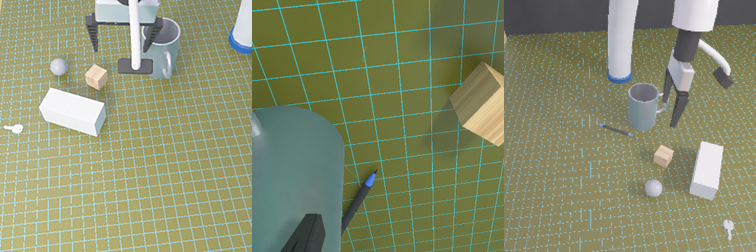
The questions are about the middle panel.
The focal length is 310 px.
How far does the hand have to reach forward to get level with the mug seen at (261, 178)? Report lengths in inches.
1.4
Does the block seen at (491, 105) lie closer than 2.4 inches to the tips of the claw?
No.
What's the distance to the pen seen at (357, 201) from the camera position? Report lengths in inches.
10.8
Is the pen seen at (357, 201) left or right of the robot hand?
left
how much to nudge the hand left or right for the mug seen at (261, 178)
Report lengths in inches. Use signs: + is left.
3.5
